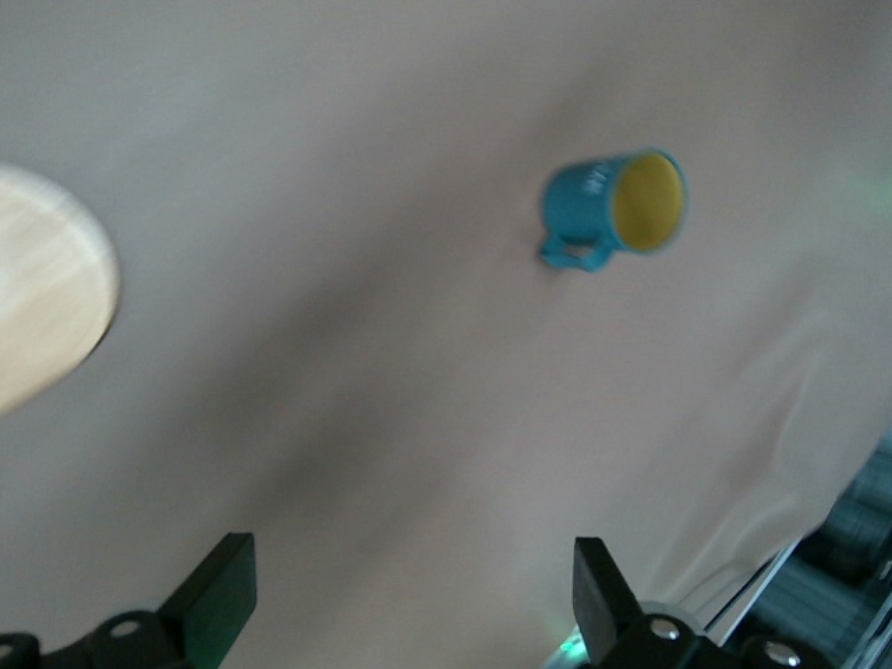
1. Need the cup's length. Use inches.
4.6 inches
2. Find the true width of the cup. Use inches.
3.0 inches
3. Report the depth value at the cup. Use inches.
16.9 inches
